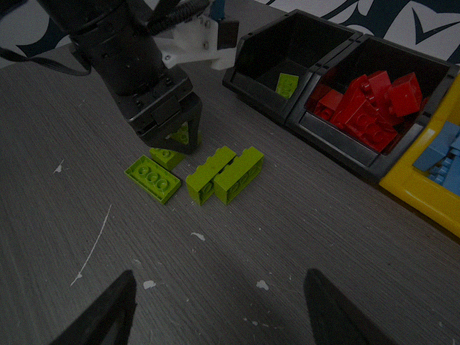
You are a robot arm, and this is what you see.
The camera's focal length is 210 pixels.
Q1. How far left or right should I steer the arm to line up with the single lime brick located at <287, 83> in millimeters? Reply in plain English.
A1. In the left-right direction, the single lime brick located at <287, 83> is displaced from the claw by 113 mm to the right.

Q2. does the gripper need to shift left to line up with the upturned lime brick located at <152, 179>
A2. yep

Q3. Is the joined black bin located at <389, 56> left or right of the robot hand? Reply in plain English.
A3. Aligning the TCP with the joined black bin located at <389, 56> requires a shift to the right.

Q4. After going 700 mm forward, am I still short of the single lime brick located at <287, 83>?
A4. nope

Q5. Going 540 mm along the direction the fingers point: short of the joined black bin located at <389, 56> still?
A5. nope

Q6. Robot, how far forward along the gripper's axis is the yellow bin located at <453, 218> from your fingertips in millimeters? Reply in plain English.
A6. The forward offset of the yellow bin located at <453, 218> from the gripper's fingertips along the gripper's axis is 87 mm.

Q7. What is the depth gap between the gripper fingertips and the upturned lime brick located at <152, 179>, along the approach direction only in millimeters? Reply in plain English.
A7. The forward offset of the upturned lime brick located at <152, 179> from the gripper's fingertips along the gripper's axis is 156 mm.

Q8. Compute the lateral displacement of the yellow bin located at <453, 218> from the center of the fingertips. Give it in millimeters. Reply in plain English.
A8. Measured left/right from the fingertips, the yellow bin located at <453, 218> sits 217 mm to the right.

